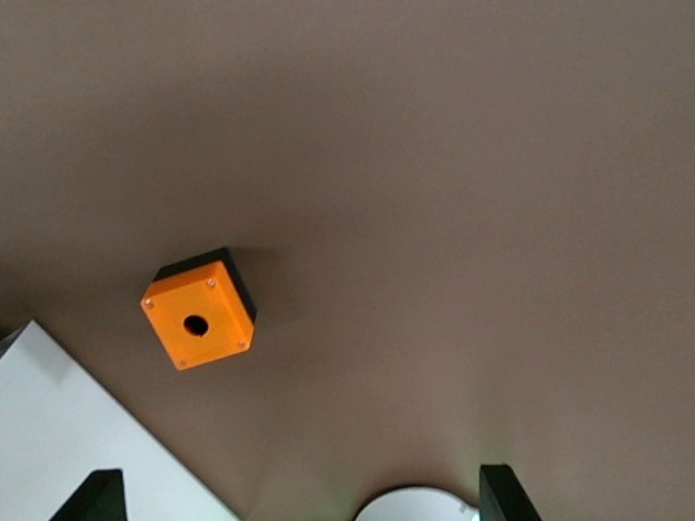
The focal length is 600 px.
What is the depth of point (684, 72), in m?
0.49
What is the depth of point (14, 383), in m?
0.52
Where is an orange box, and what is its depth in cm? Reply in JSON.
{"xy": [196, 303], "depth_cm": 51.4}
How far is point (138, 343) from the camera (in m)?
0.61
